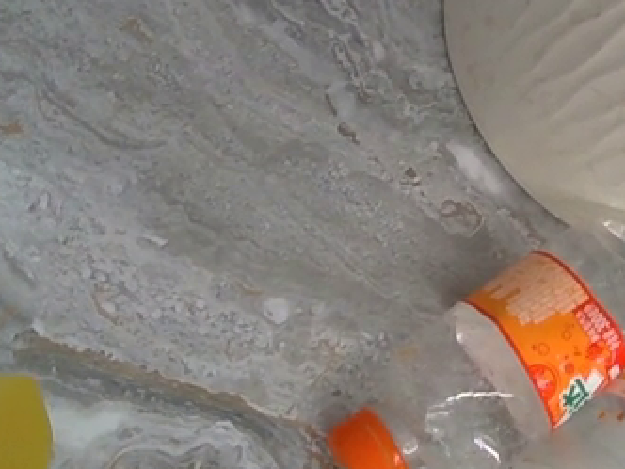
### Say whether the arm needs to shift left or right to align with the orange cap.
It's left for the orange cap.

### What's the approach distance from the fingertips to the orange cap, in cm? Round it.
11cm ahead.

